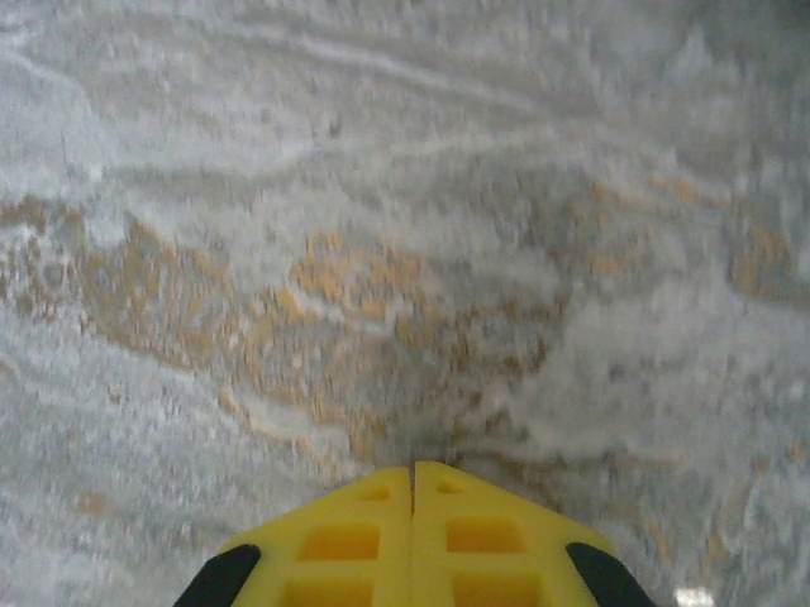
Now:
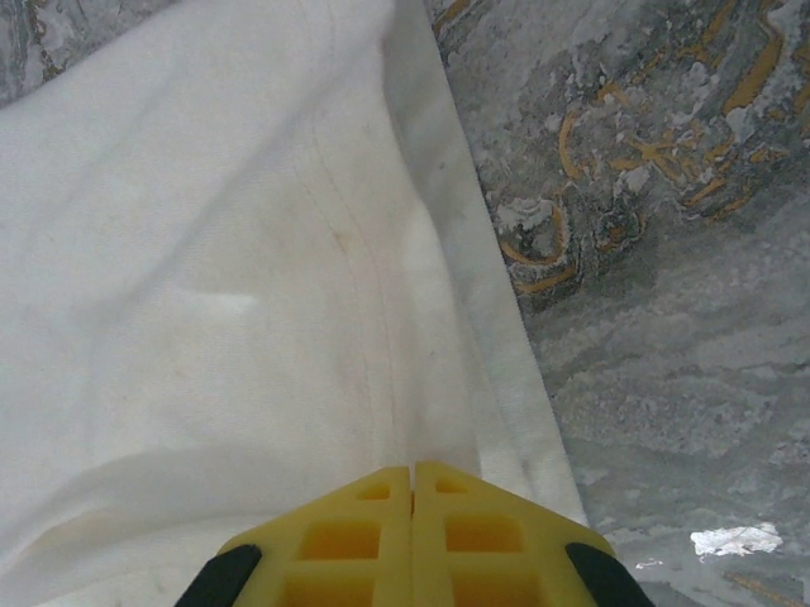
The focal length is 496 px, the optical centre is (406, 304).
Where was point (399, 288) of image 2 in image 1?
out of view
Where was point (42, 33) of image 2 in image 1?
out of view
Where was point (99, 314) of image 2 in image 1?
out of view
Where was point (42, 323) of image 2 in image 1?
out of view
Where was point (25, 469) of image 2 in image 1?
out of view
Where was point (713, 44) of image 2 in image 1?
out of view
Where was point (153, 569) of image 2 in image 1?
out of view
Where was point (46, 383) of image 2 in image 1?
out of view
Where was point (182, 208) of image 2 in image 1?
out of view
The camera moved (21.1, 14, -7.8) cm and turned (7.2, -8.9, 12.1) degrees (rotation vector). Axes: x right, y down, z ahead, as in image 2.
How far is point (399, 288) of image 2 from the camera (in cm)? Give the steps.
Same point in image 1: out of view, so can't triangulate
Estimated depth ≈ 11.3 cm
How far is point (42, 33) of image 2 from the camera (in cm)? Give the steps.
Same point in image 1: out of view, so can't triangulate
Estimated depth ≈ 14.3 cm
